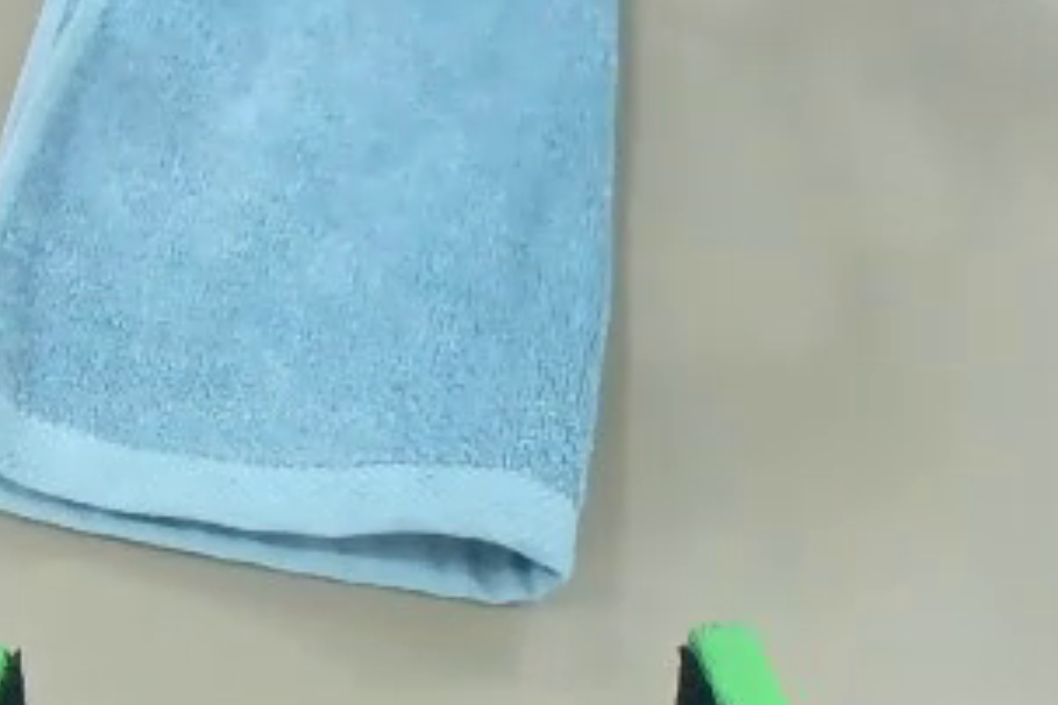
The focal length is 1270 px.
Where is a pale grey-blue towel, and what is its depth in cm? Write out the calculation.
Position in the image: (288, 137)
Edges: (26, 69), (615, 167)
Size in the image = √((615 - 26)² + (167 - 69)²) = 597 px
Physical size ≈ 17.4 cm
Depth = focal length × physical size / size in the image = 1270 × 17.4 / 597 = 37.0 cm
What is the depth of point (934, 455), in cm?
32.1
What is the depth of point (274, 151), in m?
0.35
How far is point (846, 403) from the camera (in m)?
0.33
